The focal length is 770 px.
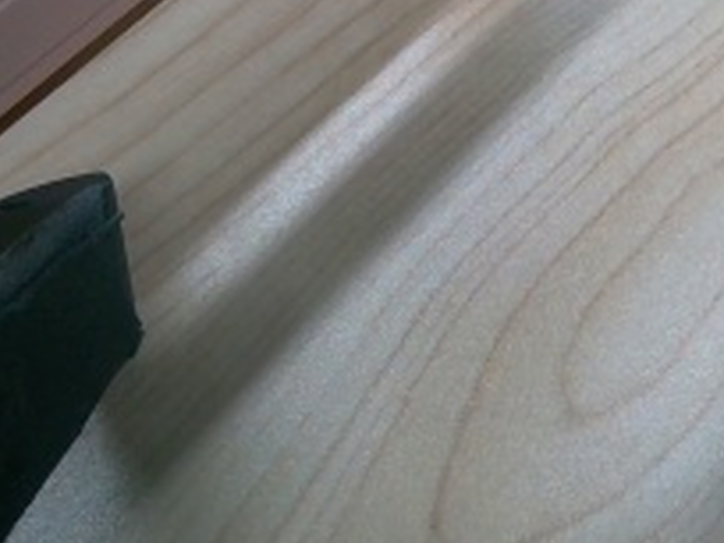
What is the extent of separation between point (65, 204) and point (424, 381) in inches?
1.74

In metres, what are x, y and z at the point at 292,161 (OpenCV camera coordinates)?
(-0.009, -0.015, 0.105)

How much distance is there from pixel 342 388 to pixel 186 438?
0.75 inches

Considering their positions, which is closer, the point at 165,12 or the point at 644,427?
the point at 644,427

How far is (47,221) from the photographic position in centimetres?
7.6

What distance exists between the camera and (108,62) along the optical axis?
113 millimetres

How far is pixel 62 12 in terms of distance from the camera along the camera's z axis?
10.2cm

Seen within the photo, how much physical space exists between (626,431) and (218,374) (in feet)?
0.162

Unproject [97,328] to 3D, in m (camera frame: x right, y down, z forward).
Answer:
(-0.026, 0.005, 0.081)

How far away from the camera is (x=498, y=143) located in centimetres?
10.3

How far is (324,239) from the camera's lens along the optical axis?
10.1cm

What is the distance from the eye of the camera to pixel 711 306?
9.3cm

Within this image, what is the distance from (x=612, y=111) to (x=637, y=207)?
0.015m

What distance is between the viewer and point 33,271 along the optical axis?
72mm

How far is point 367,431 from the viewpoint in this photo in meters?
0.092

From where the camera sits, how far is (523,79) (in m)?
0.106

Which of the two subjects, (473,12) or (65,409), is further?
(473,12)

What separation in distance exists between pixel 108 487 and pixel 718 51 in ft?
0.324

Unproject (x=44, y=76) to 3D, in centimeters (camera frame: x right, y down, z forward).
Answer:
(-4.3, -2.7, 10.8)

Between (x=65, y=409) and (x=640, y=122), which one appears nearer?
(x=65, y=409)
